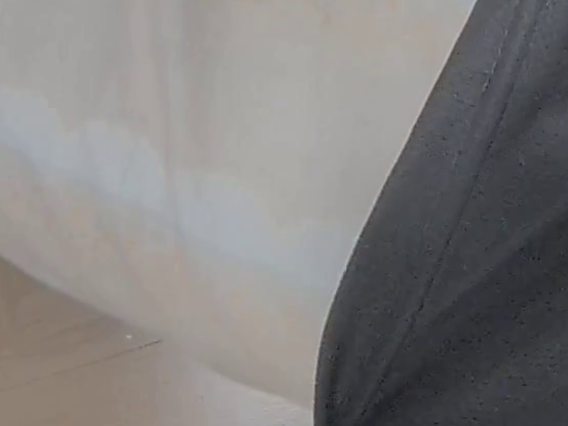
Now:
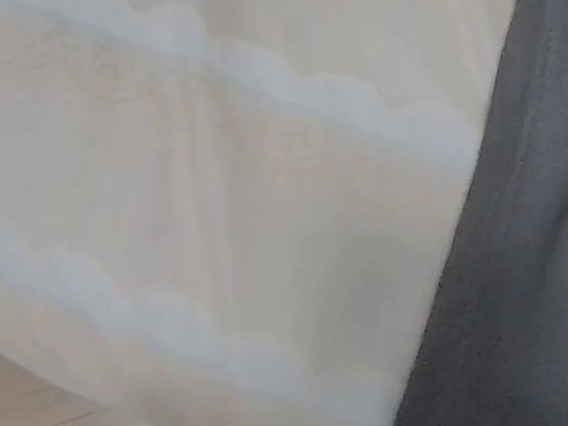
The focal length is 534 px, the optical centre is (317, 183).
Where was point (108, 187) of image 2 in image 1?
[60, 20]
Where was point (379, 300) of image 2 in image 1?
[357, 138]
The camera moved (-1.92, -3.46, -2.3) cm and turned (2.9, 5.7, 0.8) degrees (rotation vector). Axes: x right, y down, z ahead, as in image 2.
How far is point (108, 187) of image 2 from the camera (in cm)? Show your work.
Same point in image 1: (60, 20)
Lens distortion: too large to triangulate
Depth: about 14.0 cm
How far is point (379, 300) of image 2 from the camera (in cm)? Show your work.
Same point in image 1: (357, 138)
Lens distortion: small
With the camera's turn undone = (357, 138) rotated by (-2.9, -5.7, -0.8) degrees = (303, 165)
Disparity in y = 165 - 300 = -135 px
Pixels from centre = 165 - 183 = -18 px
Depth = (focal length * move down - pixels from centre * move ahead) / disparity = (534 * (-3.46) - (-18) * (-2.3)) / (-135) = (-1847.64 - 41.4) / (-135) = -1889.04 / (-135) = 14.0 cm
